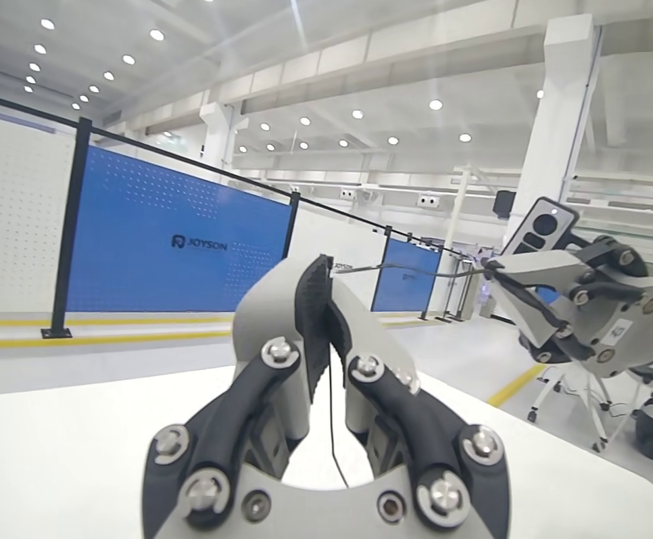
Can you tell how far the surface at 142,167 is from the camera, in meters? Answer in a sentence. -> The surface at 142,167 sits about 1.92 m away.
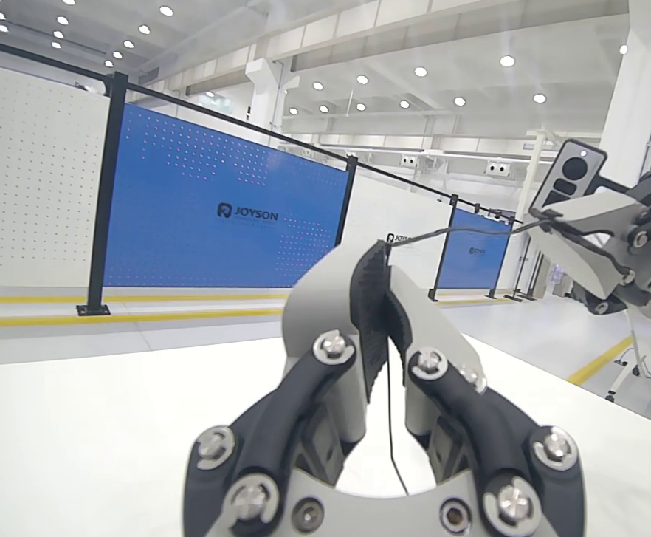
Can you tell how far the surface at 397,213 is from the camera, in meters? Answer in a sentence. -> The surface at 397,213 sits about 3.33 m away.
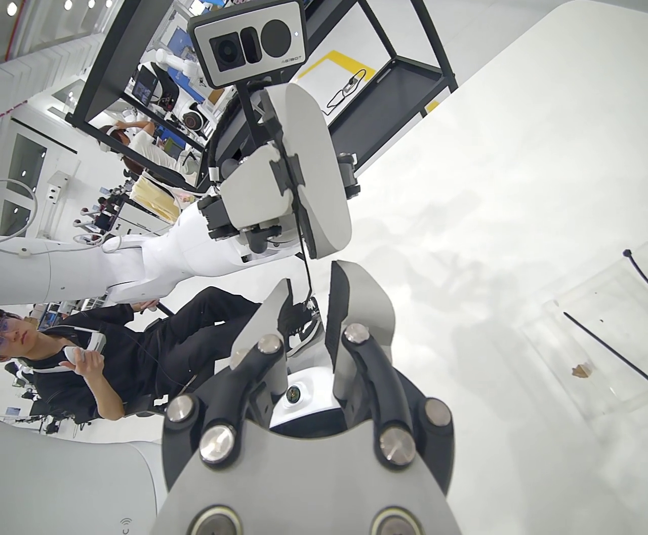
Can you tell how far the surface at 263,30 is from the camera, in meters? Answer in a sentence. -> The surface at 263,30 sits about 0.14 m away.
